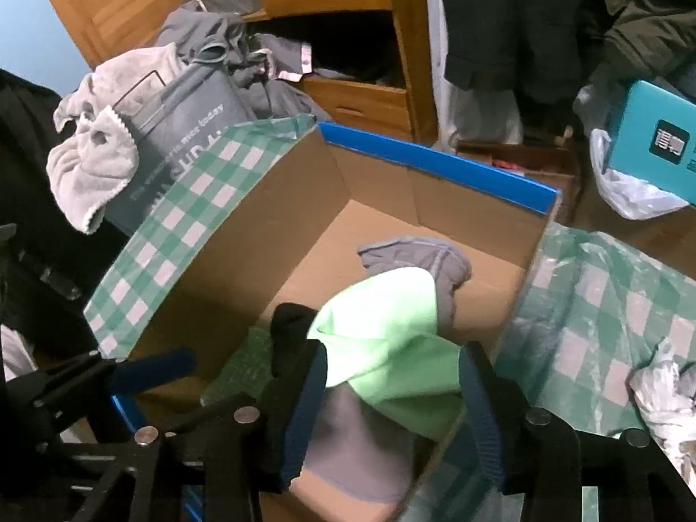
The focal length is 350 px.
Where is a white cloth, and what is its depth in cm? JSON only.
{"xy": [135, 67], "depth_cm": 49.7}
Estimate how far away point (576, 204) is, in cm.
61.3
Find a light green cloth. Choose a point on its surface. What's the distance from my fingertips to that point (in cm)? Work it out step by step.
Where the fingertips would meet: pixel (395, 359), depth ≈ 12.9 cm
Light green cloth: pixel (376, 330), depth ≈ 23.7 cm
Forward = object depth − fingertip depth = 23.7 − 12.9 = 10.8 cm
Right of the fingertips ≈ -1.2 cm
Down from the fingertips ≈ 0.9 cm
Distance = √(forward² + right² + down²) = √(10.8² + (-1.2)² + 0.9²) = 10.9 cm
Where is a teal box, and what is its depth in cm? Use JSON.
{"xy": [670, 144], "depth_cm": 32.7}
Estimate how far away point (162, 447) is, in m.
0.060
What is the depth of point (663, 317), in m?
0.248
